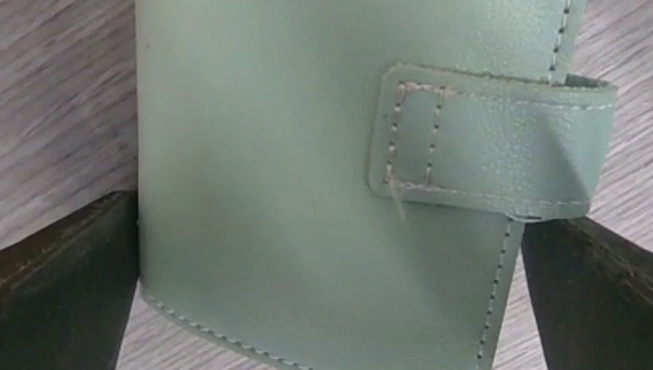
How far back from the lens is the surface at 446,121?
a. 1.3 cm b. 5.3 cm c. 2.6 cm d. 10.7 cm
d. 10.7 cm
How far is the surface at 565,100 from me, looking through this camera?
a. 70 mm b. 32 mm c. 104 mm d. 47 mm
c. 104 mm
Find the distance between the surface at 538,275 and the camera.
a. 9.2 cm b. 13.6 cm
b. 13.6 cm
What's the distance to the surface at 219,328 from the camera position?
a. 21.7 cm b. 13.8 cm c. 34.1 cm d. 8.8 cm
b. 13.8 cm
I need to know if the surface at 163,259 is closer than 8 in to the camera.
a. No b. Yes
b. Yes
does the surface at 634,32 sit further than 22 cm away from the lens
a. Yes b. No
b. No
